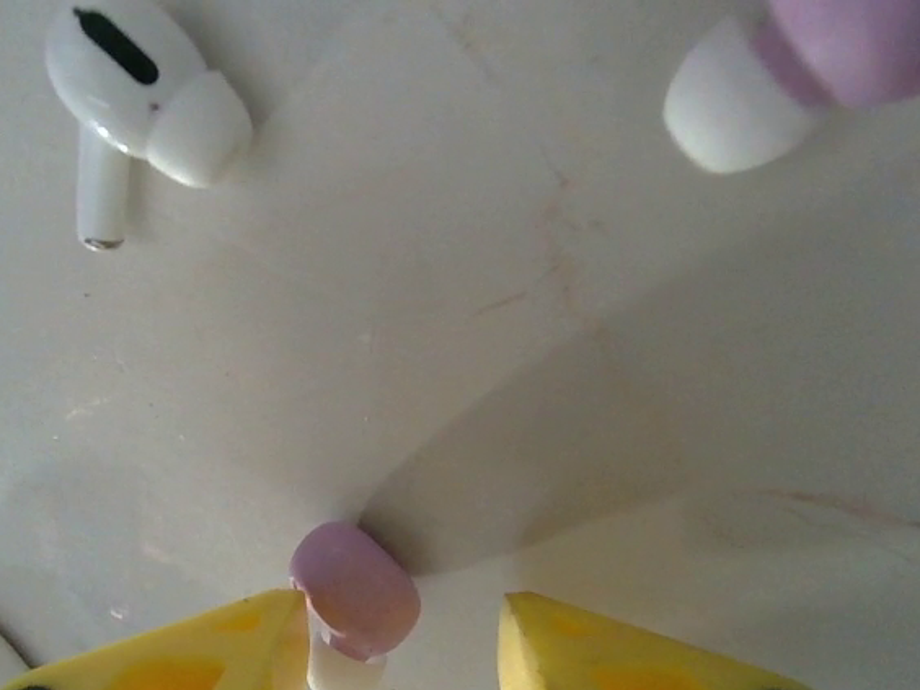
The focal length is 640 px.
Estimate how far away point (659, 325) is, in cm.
7.0
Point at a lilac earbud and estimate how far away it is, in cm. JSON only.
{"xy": [353, 599], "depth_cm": 9.4}
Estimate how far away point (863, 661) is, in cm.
8.0
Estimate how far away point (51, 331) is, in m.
0.108
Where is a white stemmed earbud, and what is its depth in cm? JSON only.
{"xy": [139, 106], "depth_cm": 6.8}
